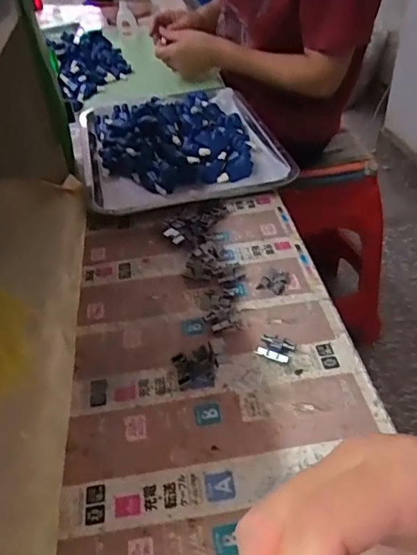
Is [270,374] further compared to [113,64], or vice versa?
[113,64]

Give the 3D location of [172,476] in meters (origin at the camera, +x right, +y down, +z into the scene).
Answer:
(-0.025, 0.137, 0.339)

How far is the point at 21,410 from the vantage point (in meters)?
0.376

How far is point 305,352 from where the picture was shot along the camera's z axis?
416 mm

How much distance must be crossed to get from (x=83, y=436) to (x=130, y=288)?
17.1 cm

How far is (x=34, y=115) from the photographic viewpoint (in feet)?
2.035

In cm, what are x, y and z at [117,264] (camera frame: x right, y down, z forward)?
(-9.6, -1.4, 53.3)

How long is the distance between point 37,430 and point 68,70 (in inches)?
31.40

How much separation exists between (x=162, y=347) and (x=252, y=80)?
1.973ft

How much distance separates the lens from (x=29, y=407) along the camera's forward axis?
0.379m

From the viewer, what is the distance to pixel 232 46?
2.795 feet

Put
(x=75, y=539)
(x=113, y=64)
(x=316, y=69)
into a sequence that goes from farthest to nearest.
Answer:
(x=113, y=64) > (x=316, y=69) > (x=75, y=539)

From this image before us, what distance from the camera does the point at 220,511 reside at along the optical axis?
0.318 meters

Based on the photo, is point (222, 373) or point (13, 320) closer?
point (222, 373)

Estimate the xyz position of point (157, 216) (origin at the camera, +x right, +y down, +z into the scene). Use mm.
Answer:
(-58, -70, 581)

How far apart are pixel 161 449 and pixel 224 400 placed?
62mm

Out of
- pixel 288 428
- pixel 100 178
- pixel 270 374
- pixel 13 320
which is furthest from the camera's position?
pixel 100 178

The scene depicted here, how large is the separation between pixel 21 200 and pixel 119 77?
45.7 cm

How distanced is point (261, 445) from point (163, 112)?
524 millimetres

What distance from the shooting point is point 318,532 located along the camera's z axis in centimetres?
13.1

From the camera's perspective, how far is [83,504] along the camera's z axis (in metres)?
0.328

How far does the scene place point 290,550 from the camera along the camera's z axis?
0.131 metres
